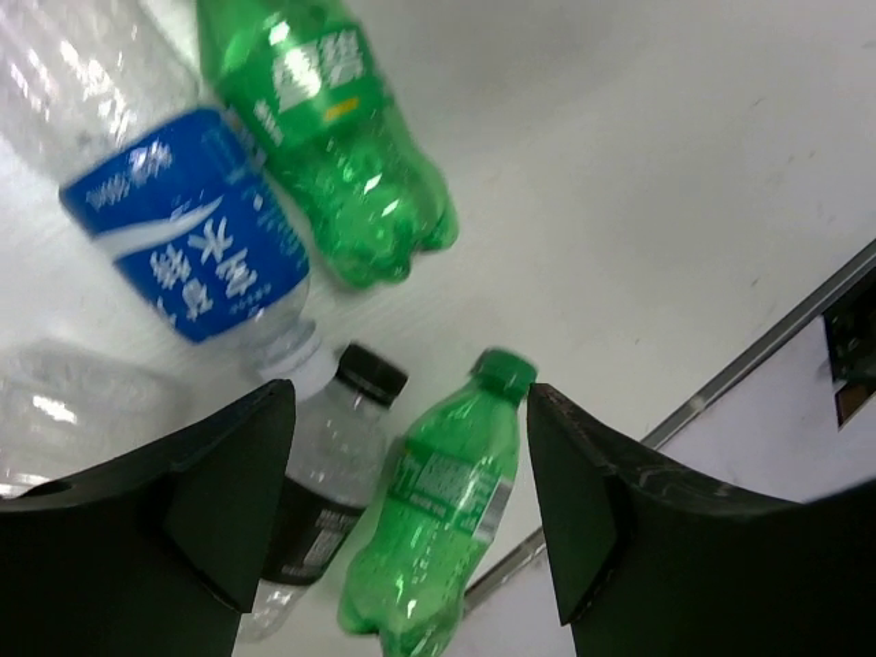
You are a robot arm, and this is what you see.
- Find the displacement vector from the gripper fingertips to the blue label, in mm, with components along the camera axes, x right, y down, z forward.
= -75, -57, 25
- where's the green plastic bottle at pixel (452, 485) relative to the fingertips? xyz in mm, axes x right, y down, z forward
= 17, 54, 103
